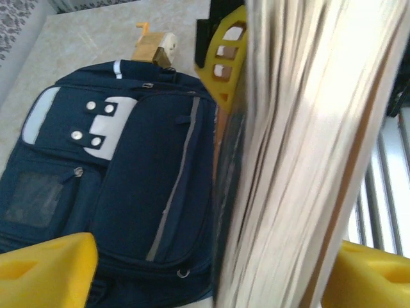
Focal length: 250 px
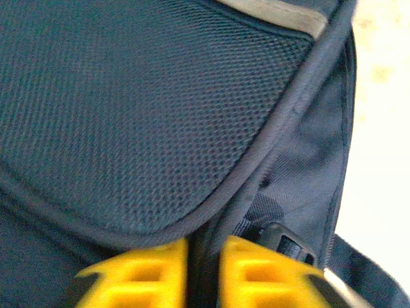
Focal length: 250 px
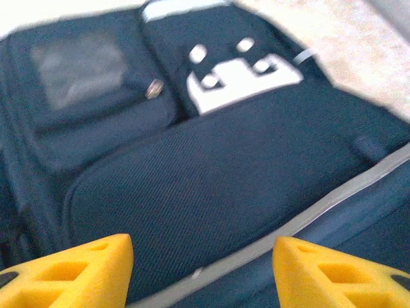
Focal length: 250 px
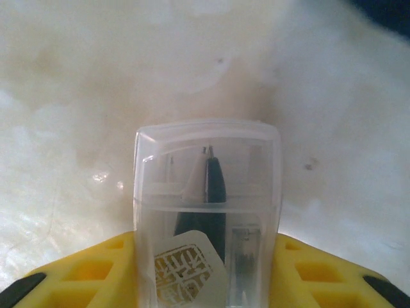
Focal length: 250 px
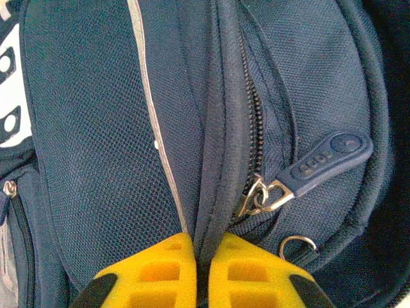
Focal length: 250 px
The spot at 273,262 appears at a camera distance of 0.07 metres.
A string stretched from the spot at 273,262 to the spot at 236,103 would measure 0.05 metres.
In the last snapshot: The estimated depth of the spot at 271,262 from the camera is 0.07 metres.
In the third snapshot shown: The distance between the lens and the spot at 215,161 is 0.18 metres.
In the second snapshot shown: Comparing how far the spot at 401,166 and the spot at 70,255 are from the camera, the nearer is the spot at 70,255.
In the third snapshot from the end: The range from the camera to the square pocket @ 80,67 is 0.23 metres.
